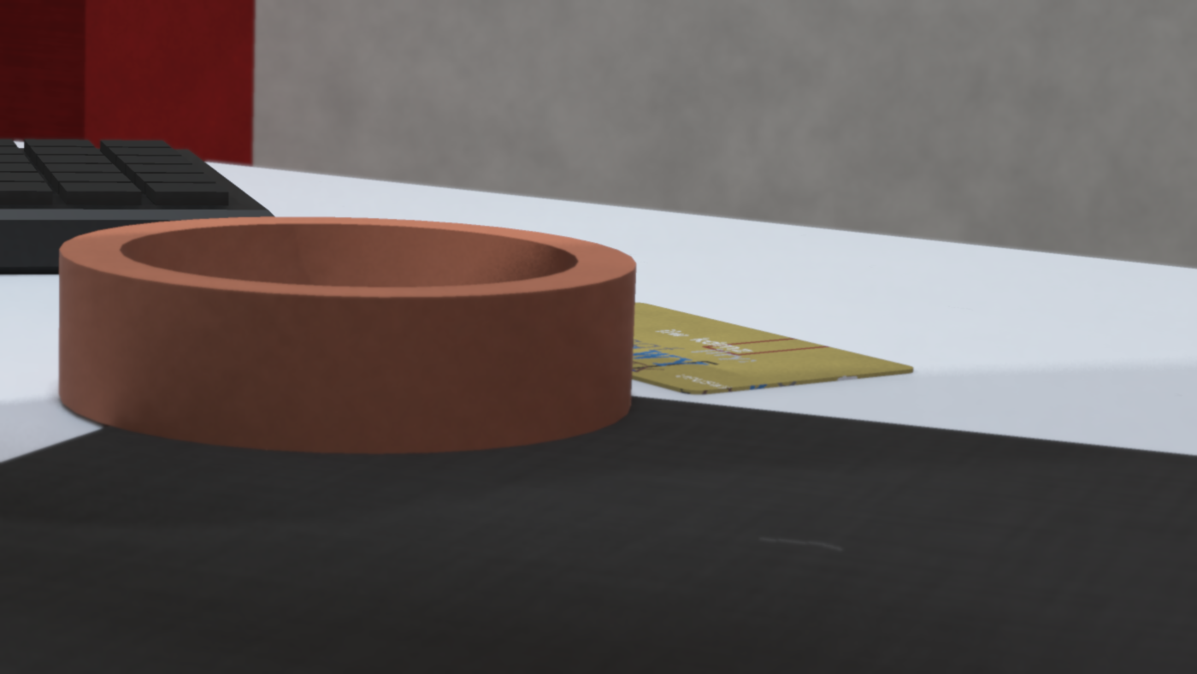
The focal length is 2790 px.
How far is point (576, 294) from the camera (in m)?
0.44
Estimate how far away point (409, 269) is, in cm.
50.3
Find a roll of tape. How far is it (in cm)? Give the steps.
Position in the image: (345, 338)
Edge pixels: (59, 327), (633, 342)
Apparent size = √((633 - 59)² + (342 - 327)²) = 574 px
Real size ≈ 9.3 cm
Depth = focal length · real size / apparent size = 2790 · 9.3 / 574 = 45.2 cm
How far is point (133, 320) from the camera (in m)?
0.43
